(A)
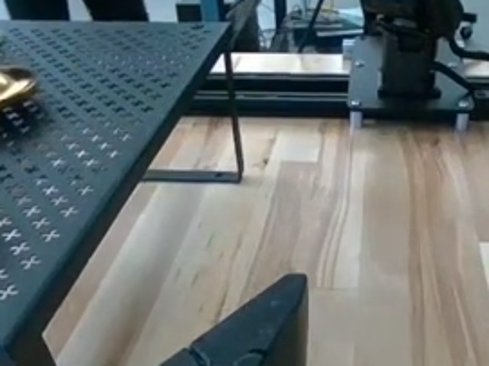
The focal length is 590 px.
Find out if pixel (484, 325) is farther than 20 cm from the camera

Yes

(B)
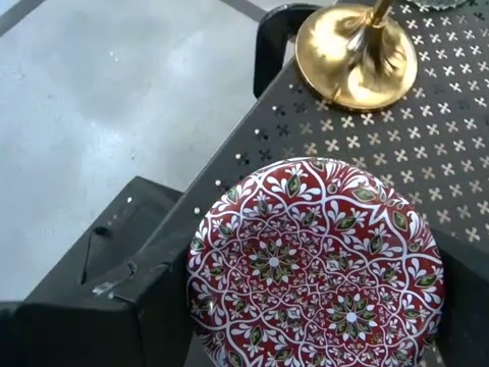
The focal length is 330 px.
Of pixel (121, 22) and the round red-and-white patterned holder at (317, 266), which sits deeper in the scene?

Pixel (121, 22)

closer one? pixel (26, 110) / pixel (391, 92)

Pixel (391, 92)

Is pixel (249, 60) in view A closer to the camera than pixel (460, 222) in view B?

No

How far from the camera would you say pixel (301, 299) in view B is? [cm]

Roughly 7.7 cm

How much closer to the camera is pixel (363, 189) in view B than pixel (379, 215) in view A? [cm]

38.2 cm

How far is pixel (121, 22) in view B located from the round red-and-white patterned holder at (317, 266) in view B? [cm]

Roughly 141.9 cm

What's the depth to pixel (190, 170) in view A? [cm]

Roughly 54.0 cm

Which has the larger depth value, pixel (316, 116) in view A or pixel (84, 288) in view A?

Pixel (316, 116) in view A

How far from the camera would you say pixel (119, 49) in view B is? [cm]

Roughly 123.4 cm

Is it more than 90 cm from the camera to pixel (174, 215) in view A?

No

